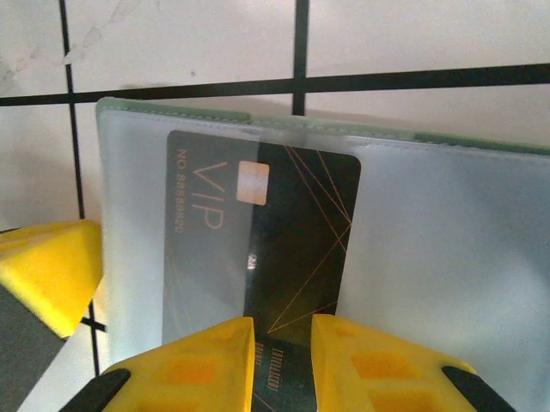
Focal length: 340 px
1. which is deeper pixel <191, 150> or pixel <527, 68>
Pixel <191, 150>, I'd say.
2. In this photo, does pixel <512, 128> lie less than 32 millimeters from the point the shot was taken from?
no
3. Camera-to-pixel <276, 292> range?
I'd estimate 92 millimeters.
4. Is the separation between pixel <491, 151> and the camera under 40 millimeters?
no
5. More than 180 millimeters between the camera and pixel <430, 330>?
no
6. What's the 3D distance pixel <204, 237> to pixel <512, 128>?
The distance is about 80 millimeters.
7. What's the spatial distance between pixel <430, 330> and pixel <276, 292>?
I'd say 39 millimeters.
8. What's the depth to pixel <204, 237>?
Its depth is about 98 millimeters.
